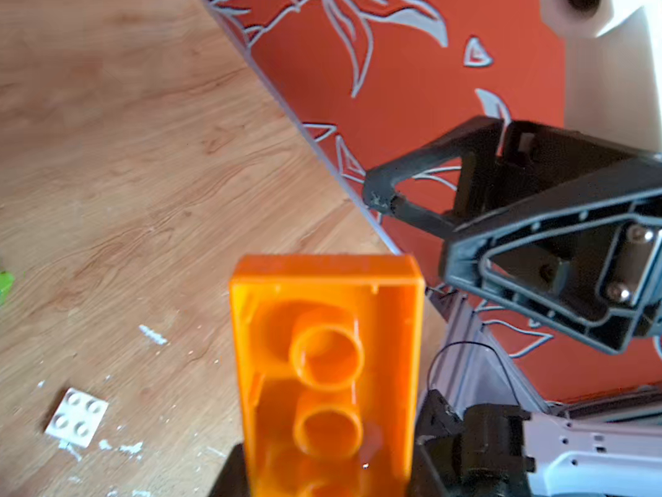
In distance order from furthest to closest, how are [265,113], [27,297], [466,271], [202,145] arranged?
[265,113], [202,145], [27,297], [466,271]

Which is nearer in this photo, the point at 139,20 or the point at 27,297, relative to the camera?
the point at 27,297

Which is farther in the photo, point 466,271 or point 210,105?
point 210,105

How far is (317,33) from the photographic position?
0.663 metres

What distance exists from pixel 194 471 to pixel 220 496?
0.335 metres

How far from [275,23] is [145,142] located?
13.63 inches

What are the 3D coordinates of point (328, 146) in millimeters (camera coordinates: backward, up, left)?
(-748, 175, 5)

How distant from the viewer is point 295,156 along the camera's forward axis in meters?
0.629

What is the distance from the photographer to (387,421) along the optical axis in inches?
3.16

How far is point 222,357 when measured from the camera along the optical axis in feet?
1.394

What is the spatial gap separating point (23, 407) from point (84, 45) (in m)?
0.372

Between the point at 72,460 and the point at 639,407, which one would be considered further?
the point at 639,407

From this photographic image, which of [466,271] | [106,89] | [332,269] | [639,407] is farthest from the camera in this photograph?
[639,407]

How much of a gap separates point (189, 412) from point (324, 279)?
0.364 metres

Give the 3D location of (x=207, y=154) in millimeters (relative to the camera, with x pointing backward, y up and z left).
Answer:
(-522, 112, 156)

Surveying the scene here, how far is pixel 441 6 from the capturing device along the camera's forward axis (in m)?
0.567

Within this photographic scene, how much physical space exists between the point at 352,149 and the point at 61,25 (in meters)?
0.444

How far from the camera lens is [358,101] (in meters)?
0.686

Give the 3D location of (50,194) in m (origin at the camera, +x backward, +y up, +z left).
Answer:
(-0.382, 0.048, 0.261)

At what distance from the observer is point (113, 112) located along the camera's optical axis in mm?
458

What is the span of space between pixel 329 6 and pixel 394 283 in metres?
0.670

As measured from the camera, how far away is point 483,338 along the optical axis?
75.5 cm

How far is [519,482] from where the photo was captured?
43.4 centimetres
